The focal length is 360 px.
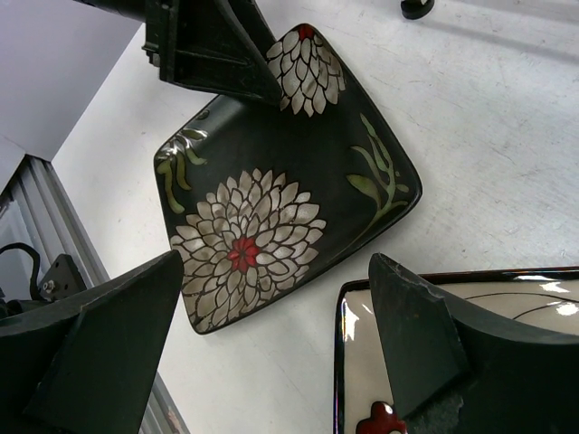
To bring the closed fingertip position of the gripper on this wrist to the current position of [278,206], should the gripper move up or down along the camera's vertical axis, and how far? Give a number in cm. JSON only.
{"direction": "up", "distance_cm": 2.9}

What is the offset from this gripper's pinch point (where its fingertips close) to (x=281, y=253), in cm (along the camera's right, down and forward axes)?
(0.0, 0.6, 10.9)

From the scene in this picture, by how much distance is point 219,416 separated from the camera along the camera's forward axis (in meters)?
0.262

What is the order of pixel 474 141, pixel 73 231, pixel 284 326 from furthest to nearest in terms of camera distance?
pixel 73 231, pixel 284 326, pixel 474 141

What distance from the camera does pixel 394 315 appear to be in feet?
0.380

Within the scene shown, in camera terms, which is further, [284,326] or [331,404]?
[284,326]

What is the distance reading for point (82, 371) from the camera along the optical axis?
0.258 ft

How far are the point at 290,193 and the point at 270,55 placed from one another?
122mm

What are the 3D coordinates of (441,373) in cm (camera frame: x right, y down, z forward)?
(3.5, 3.5, 8.1)

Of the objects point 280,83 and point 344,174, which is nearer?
point 344,174

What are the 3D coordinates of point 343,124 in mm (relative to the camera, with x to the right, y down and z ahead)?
(39, -71, 257)

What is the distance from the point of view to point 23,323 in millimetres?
74

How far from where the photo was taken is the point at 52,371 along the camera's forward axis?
0.226 feet

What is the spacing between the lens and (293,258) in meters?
0.251

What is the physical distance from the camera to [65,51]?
19.53 inches

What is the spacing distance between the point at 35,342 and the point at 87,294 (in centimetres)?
3.3

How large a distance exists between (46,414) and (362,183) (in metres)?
0.204

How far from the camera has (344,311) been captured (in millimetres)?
216

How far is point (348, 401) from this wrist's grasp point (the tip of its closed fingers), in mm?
109

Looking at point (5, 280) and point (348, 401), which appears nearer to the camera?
point (348, 401)

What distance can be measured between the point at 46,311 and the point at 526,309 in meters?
0.198

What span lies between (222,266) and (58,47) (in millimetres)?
438

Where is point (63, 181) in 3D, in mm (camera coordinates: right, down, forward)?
(-311, -57, 482)

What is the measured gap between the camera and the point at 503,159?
0.210m

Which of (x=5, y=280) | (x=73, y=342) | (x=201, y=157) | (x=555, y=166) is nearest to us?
(x=73, y=342)

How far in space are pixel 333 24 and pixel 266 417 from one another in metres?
0.319

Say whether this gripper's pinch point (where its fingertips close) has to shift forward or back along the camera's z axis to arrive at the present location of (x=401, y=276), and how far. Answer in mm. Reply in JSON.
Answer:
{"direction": "back", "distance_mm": 35}
